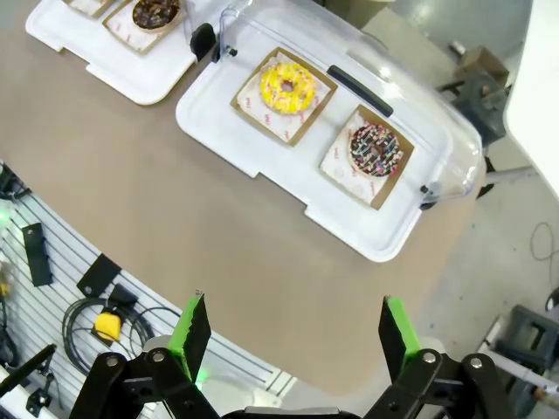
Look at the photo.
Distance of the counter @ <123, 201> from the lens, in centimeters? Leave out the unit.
50.5

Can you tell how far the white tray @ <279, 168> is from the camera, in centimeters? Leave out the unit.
53.3

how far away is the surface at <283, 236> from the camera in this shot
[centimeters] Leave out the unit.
54.2

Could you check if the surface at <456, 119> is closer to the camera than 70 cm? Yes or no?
yes

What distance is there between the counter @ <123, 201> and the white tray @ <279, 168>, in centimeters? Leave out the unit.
27.8

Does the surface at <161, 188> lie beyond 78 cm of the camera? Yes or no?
no

